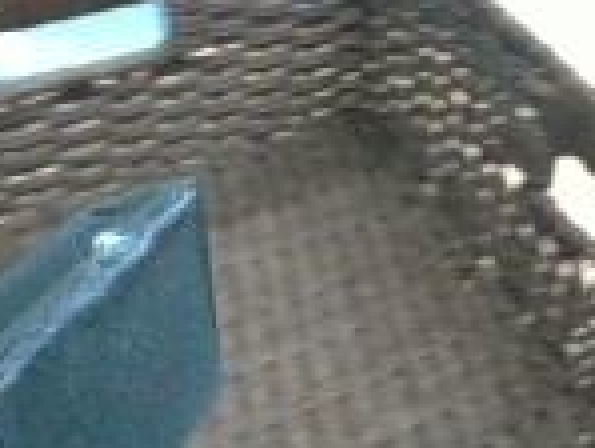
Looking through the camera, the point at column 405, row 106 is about 379 millimeters away.
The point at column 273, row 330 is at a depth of 342 millimeters.
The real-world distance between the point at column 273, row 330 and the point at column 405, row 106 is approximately 113 millimeters.
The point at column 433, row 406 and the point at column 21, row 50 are 1452 millimeters apart.
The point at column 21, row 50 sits 1621 millimeters from the camera.
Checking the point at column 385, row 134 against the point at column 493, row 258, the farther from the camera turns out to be the point at column 385, row 134.
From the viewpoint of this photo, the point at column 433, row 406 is 310 millimeters away.
